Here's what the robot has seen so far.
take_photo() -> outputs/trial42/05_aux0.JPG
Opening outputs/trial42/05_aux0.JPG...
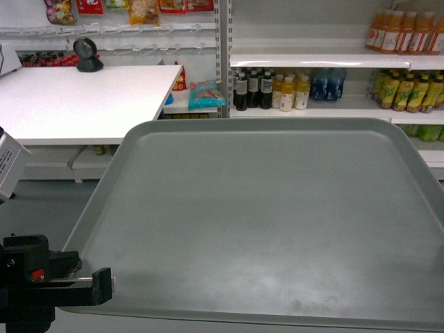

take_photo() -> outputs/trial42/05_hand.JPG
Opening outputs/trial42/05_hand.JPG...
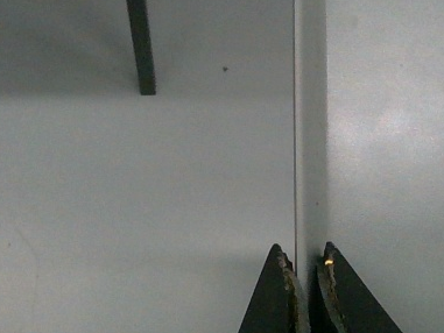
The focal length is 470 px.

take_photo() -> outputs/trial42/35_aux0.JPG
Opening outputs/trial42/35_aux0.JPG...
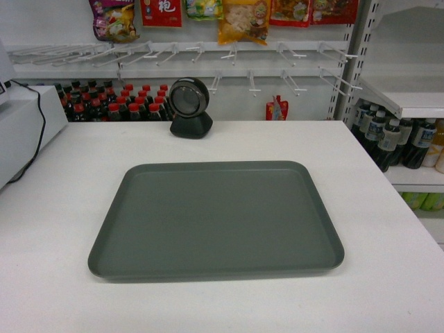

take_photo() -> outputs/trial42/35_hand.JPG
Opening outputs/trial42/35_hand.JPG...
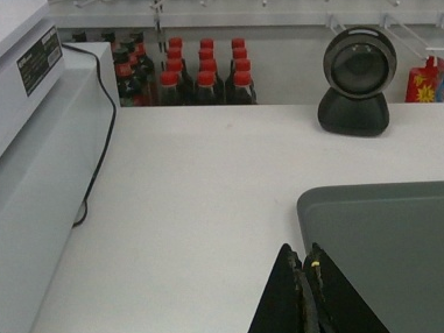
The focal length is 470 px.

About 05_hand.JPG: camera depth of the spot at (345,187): 0.110 m.
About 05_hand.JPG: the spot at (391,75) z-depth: 0.109 m.
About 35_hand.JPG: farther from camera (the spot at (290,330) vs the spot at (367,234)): The spot at (367,234).
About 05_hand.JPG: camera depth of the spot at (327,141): 0.116 m.
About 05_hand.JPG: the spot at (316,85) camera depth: 0.121 m.
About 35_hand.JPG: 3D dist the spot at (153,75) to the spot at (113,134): 0.455 m.
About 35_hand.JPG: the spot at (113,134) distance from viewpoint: 0.630 m.
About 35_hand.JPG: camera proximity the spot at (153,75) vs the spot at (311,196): The spot at (311,196).
